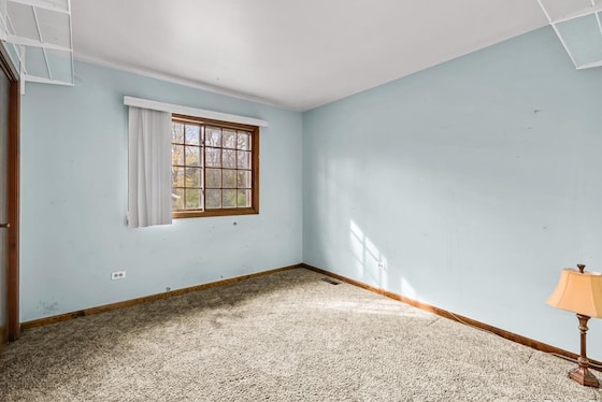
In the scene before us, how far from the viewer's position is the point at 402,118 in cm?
316

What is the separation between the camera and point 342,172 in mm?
3924

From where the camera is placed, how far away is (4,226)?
75.9 inches

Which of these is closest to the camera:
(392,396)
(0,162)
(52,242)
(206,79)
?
(392,396)

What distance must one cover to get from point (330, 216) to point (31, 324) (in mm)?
3290

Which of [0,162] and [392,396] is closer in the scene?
[392,396]

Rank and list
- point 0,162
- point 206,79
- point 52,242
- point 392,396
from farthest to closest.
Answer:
point 206,79
point 52,242
point 0,162
point 392,396

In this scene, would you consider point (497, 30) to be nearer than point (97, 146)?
Yes

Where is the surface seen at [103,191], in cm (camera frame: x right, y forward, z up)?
(-199, 298, 10)

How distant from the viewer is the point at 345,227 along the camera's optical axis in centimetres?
391

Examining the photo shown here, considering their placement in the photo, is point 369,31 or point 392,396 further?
point 369,31

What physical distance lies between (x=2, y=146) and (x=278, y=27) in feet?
7.19

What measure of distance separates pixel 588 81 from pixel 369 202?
7.12 ft

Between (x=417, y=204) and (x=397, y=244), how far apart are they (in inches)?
20.6

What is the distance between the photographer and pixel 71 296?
2.82 m

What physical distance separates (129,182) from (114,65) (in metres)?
1.20

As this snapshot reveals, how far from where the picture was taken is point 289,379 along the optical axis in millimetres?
1873

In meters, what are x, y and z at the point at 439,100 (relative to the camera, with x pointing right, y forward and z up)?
(1.38, 2.82, 1.00)

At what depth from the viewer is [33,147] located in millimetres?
2627

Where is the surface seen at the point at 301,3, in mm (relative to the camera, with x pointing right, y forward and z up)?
(6, 1946, 1350)

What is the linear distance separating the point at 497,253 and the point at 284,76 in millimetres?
2708

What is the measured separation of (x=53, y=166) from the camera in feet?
8.90

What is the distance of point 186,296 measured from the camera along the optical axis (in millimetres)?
3388
